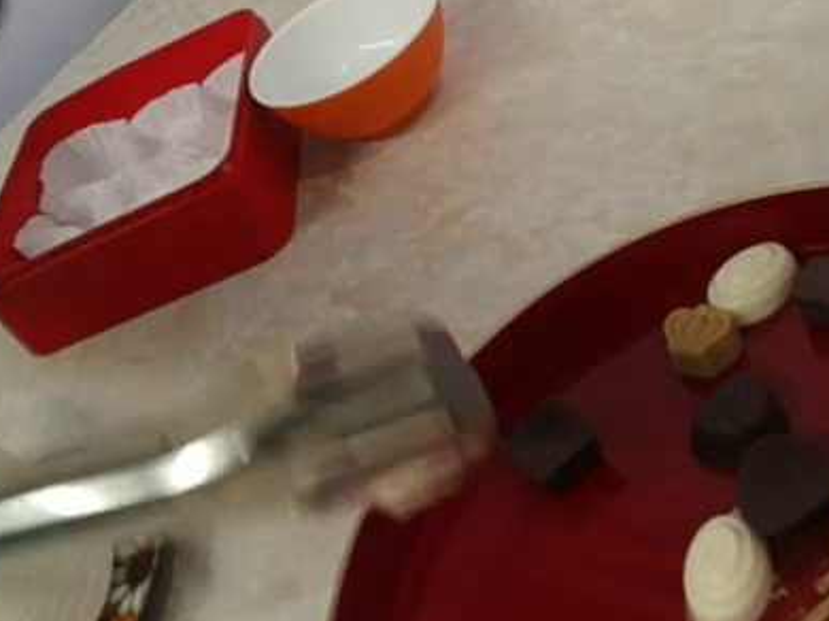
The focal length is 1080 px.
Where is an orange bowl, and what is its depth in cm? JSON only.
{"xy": [368, 90], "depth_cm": 55.0}
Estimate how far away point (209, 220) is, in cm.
53.9
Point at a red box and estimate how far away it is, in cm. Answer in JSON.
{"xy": [211, 228], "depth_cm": 54.3}
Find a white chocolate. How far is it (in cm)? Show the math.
Pixel: (755, 281)
Endpoints: (732, 259), (780, 307)
Size in pixels = sqrt((780 - 732)^2 + (307 - 259)^2) = 68 px
Physical size: about 2.5 cm
Depth = focal length * physical size / size in pixels = 1080 * 2.5 / 68 = 39.7 cm
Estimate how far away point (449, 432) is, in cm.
27.4
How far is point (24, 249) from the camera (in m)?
0.619
